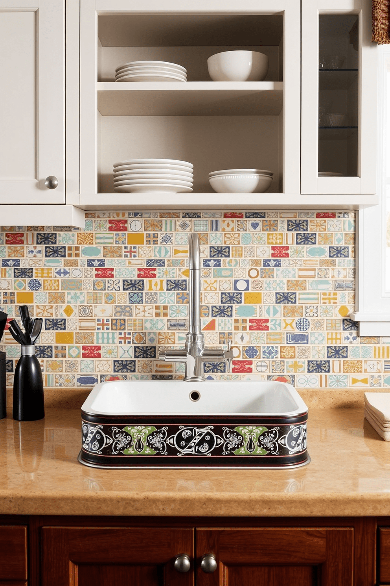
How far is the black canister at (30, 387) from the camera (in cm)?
159.1
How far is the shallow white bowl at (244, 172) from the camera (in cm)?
145.0
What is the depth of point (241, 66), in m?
1.466
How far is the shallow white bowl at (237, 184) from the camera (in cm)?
145.1
